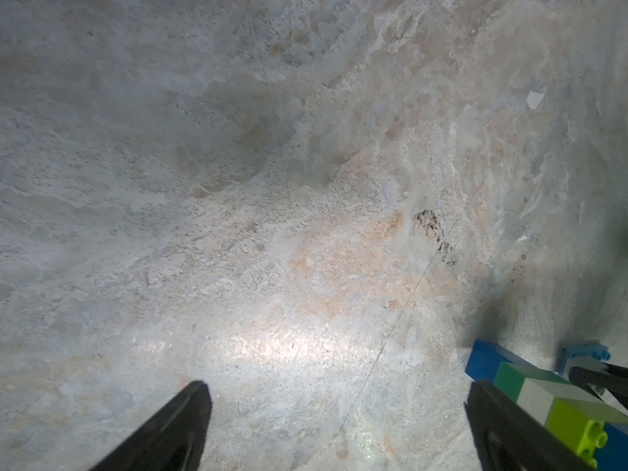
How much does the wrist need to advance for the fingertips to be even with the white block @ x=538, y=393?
5.4 centimetres
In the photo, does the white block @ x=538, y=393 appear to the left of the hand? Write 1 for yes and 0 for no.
0
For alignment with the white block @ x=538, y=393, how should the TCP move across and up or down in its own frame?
right: 13.6 centimetres and down: 8.0 centimetres
